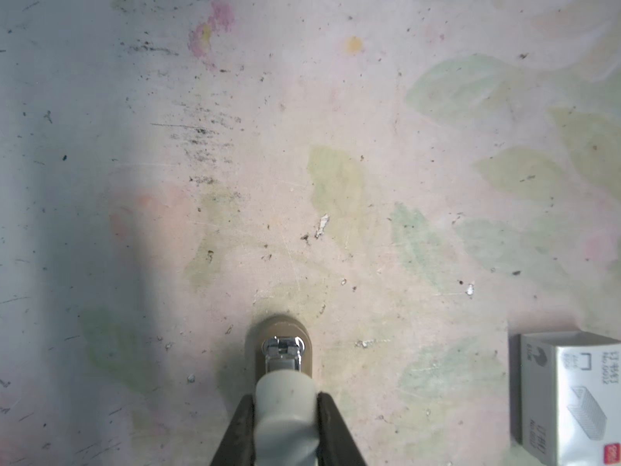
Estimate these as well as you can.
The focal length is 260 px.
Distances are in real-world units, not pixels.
Q: Pixel x=13, y=146 from pixel x=281, y=16, distance? Round it. Reply in plain English.
A: Measured point to point, pixel x=13, y=146 and pixel x=281, y=16 are 0.15m apart.
Q: What is the depth value of pixel x=550, y=224? Round it. Reply in plain English.
A: The distance from the camera to pixel x=550, y=224 comes out to 0.14m.
Q: I want to know how far pixel x=13, y=240 is from the camera. Round it. Reply in plain English.
A: The distance from the camera to pixel x=13, y=240 is 0.12m.
Q: Compute the norm of the vector from pixel x=7, y=183 to pixel x=550, y=224. Round it. Reply in plain English.
A: A string stretched from pixel x=7, y=183 to pixel x=550, y=224 would measure 0.27m.
Q: How far do you reckon pixel x=13, y=240 is from pixel x=61, y=165? Round it. Reply in plain English.
A: Going straight from pixel x=13, y=240 to pixel x=61, y=165 covers 0.05m.
Q: What's the camera depth reading for pixel x=281, y=16? Round it. Reply in plain English.
A: The z-distance from the camera to pixel x=281, y=16 is 0.13m.
